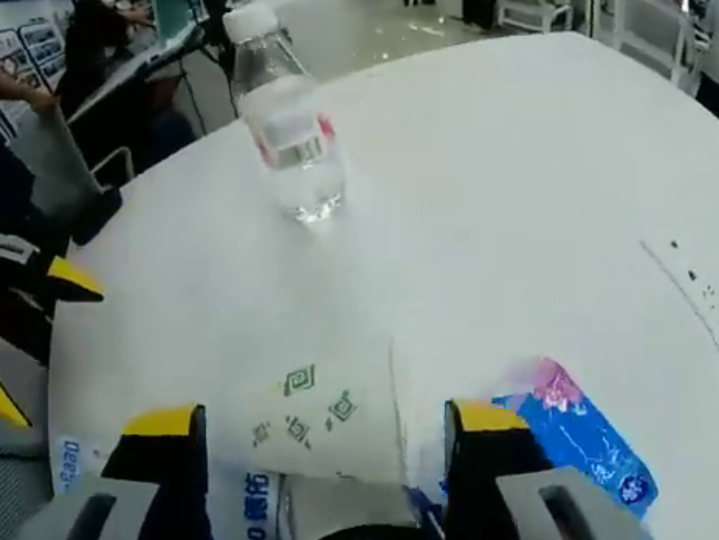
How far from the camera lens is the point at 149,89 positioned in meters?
1.06

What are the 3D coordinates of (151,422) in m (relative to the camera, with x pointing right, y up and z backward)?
(-0.063, -0.048, -0.079)

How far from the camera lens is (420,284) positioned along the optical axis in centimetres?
21.8

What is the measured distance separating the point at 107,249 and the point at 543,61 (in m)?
0.73

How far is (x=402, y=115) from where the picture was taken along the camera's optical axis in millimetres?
350

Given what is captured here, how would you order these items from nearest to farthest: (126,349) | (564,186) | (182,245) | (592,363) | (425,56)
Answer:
(592,363) < (126,349) < (564,186) < (182,245) < (425,56)

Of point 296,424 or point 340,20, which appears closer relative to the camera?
point 296,424

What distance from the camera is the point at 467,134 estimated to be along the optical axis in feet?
1.02

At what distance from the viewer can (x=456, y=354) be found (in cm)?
18.6

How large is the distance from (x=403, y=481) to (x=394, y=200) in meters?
0.21

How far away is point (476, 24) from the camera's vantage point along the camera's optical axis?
242.4cm

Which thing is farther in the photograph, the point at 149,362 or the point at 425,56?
the point at 425,56

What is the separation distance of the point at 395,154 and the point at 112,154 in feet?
4.34

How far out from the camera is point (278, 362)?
20.2cm

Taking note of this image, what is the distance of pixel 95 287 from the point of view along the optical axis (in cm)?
17.3

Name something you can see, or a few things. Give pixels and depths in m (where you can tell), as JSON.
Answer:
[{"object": "clear water bottle", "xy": [285, 118]}, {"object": "grey chair", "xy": [56, 166], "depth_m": 0.268}, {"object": "white paper cup", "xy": [302, 422], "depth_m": 0.176}, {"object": "round white table", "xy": [550, 166], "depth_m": 0.266}]

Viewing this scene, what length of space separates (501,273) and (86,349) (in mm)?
369

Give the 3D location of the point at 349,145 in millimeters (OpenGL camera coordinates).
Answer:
(-9, 131, -329)
